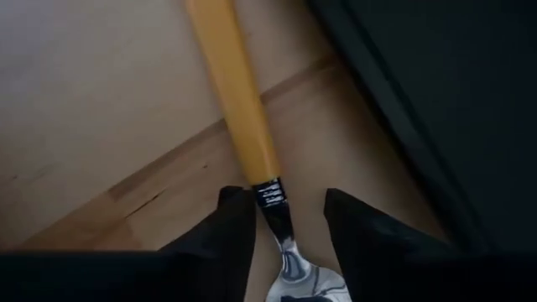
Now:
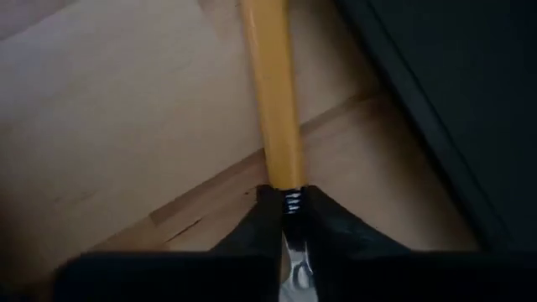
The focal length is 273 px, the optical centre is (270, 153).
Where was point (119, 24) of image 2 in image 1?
[43, 23]
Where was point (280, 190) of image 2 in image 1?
on the gripper
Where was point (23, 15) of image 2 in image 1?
out of view
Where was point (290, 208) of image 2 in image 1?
on the gripper
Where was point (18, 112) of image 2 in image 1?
out of view
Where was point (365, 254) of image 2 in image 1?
on the gripper
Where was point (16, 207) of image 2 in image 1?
out of view
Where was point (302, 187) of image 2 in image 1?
on the gripper
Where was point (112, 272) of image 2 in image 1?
on the gripper
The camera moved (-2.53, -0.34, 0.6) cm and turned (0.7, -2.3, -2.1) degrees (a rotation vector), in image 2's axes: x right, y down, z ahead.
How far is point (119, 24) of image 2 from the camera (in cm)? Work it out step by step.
Match in image 1: (43, 23)
Lens distortion: small
Without the rotation = (43, 23) rotated by (-0.7, 2.3, 2.1) degrees = (67, 23)
Shift in x = 67 - 119 = -52 px
Pixels from centre = 67 - 270 = -203 px
Depth = (focal length * move right - pixels from centre * move ahead) / shift = (273 * (-2.53) - (-203) * 0.6) / (-52) = (-690.69 - (-121.8)) / (-52) = -568.89 / (-52) = 10.9 cm
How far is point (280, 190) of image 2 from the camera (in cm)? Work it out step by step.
Match in image 1: it moves with the camera, so can't triangulate
Estimated depth ≈ 10.0 cm
